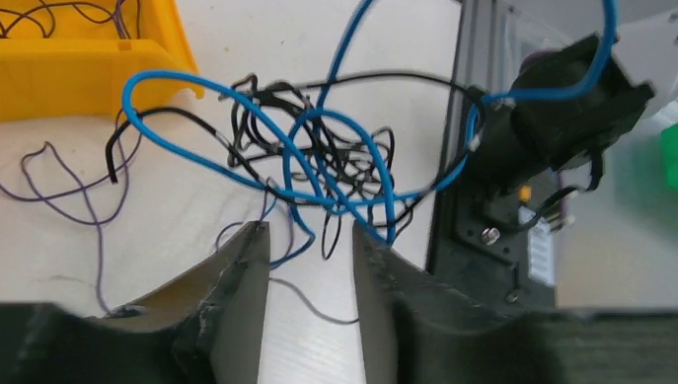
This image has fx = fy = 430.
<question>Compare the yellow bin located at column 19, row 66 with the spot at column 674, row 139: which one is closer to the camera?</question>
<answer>The yellow bin located at column 19, row 66.</answer>
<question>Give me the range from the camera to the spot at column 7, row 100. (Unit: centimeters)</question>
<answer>23.8 cm.</answer>
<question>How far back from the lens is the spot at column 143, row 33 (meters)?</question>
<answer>0.301 m.</answer>
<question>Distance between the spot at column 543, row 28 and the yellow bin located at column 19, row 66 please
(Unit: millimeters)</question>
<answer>665 mm.</answer>
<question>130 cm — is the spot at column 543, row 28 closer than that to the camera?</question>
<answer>Yep.</answer>
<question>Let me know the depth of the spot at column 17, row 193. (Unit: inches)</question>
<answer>9.6 in.</answer>
